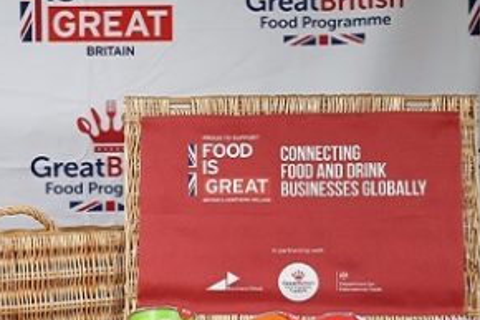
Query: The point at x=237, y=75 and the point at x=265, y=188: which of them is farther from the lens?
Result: point at x=237, y=75
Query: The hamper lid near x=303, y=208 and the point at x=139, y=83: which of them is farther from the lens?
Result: point at x=139, y=83
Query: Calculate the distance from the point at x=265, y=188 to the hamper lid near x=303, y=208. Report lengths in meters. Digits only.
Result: 0.06
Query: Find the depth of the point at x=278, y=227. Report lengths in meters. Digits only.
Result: 1.92
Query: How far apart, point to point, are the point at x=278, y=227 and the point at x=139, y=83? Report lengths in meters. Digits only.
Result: 0.70
